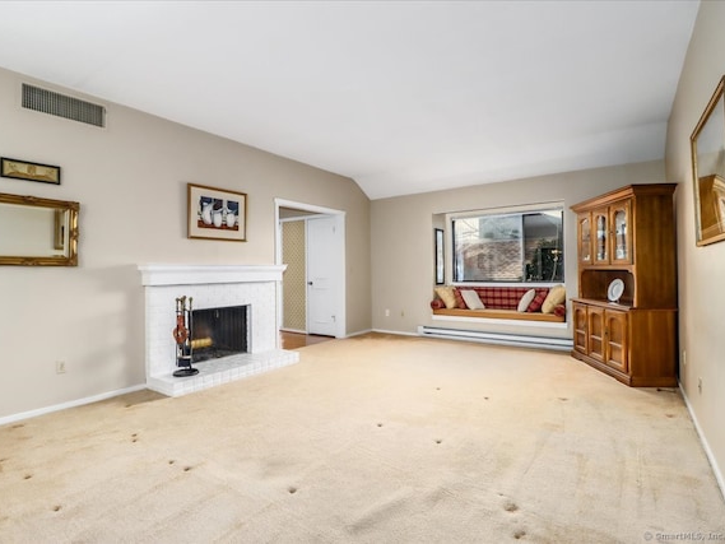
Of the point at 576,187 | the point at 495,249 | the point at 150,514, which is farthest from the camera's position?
the point at 495,249

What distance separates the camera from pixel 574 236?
5638mm

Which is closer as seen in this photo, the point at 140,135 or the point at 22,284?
the point at 22,284

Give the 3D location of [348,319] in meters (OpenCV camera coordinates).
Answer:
(-0.25, 0.80, 6.92)

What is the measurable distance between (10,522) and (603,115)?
560 centimetres

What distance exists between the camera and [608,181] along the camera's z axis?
5.44m

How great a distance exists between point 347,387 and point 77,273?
2654mm

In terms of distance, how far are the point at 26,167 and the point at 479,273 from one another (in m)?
6.11

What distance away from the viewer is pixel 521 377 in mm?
4256

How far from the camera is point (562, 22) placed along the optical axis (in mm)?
2662

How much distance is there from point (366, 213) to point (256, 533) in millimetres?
6109

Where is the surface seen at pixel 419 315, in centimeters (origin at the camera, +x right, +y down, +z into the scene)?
(97, 74, 696)

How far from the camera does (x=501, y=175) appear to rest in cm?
611

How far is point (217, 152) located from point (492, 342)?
4663 millimetres

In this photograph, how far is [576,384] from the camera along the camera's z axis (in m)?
4.03

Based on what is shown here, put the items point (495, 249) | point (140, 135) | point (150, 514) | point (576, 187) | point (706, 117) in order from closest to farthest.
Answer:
point (150, 514) < point (706, 117) < point (140, 135) < point (576, 187) < point (495, 249)

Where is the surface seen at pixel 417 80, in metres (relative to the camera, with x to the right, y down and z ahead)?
(0.46, -1.61, 3.43)

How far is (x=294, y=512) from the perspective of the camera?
6.28ft

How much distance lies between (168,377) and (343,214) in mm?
3872

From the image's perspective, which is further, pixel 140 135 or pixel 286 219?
pixel 286 219

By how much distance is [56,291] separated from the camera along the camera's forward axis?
3369 millimetres

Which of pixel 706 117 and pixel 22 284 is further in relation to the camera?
pixel 22 284

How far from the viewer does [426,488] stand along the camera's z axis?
83.6 inches
